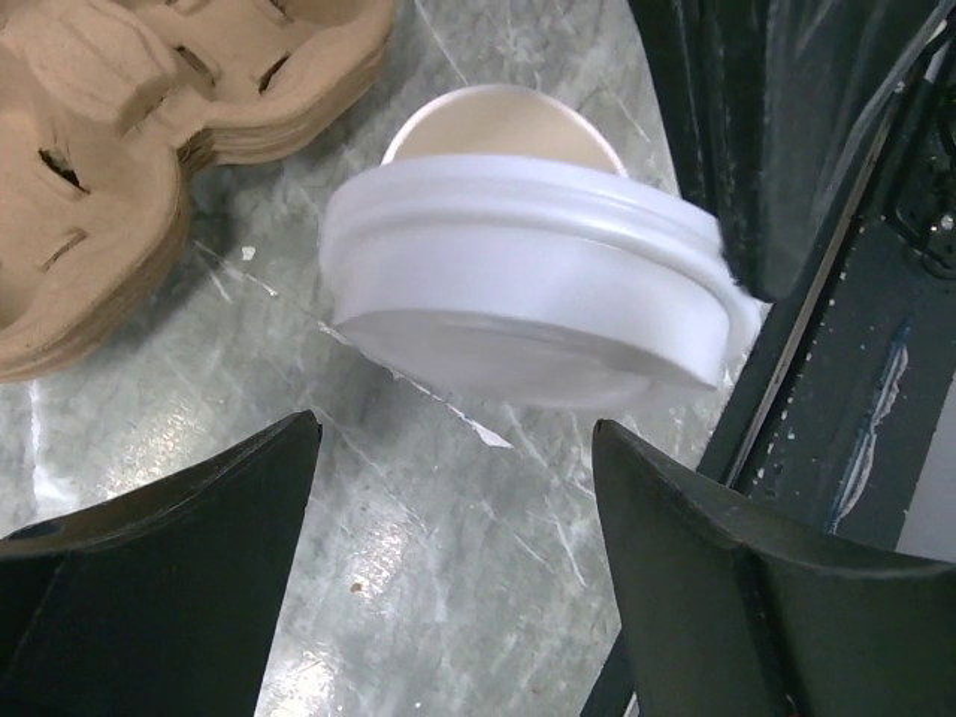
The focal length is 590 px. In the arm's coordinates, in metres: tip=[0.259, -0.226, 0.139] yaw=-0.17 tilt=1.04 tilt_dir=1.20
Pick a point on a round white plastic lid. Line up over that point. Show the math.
Round white plastic lid: pixel (519, 280)
Going straight down, the gripper lands at: (378, 432)
Offset right in the image: about -0.009 m, after correcting for the viewing angle (in raw pixels, the point is right of the landing spot)
Offset up in the image: about 0.022 m
Image right, in the arm's axes = (cos(yaw), sin(yaw)) = (cos(-0.17), sin(-0.17)) = (0.986, -0.169)
Image up, in the arm's axes = (-sin(yaw), cos(yaw)) = (0.169, 0.986)
Move = offset right * image right + offset up * image up = -0.009 * (0.986, -0.169) + 0.022 * (0.169, 0.986) = (-0.005, 0.023) m
Target = tip + move = (0.259, -0.226) + (-0.005, 0.023) = (0.254, -0.203) m
Distance to move = sqrt((-0.005)^2 + 0.023^2) = 0.024 m
Lined up already (within 0.02 m)? 0.024 >= 0.02, so no
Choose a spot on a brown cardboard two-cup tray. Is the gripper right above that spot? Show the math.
Brown cardboard two-cup tray: pixel (127, 96)
Going straight down, the gripper lands at: (378, 432)
Offset right in the image: about -0.094 m
Offset up in the image: about 0.104 m
Image right, in the arm's axes = (cos(yaw), sin(yaw)) = (cos(-0.17), sin(-0.17)) = (0.986, -0.169)
Image up, in the arm's axes = (-sin(yaw), cos(yaw)) = (0.169, 0.986)
Move = offset right * image right + offset up * image up = -0.094 * (0.986, -0.169) + 0.104 * (0.169, 0.986) = (-0.075, 0.118) m
Target = tip + move = (0.259, -0.226) + (-0.075, 0.118) = (0.184, -0.108) m
Distance to move = sqrt((-0.075)^2 + 0.118^2) = 0.140 m
Lined up (within 0.02 m)? 0.140 >= 0.02, so no
